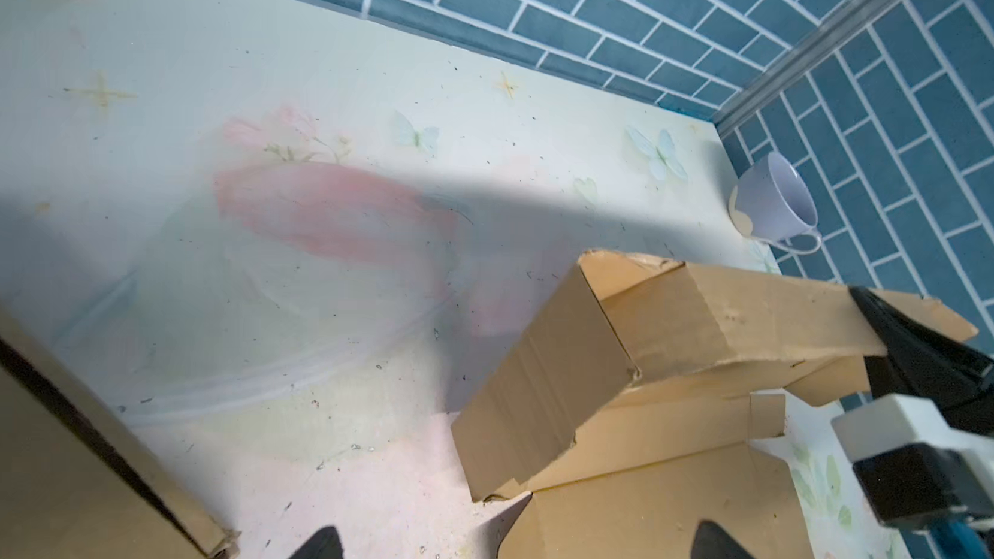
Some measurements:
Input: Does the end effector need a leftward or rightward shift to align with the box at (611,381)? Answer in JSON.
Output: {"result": "right"}
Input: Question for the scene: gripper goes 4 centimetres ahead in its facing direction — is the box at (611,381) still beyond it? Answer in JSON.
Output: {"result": true}
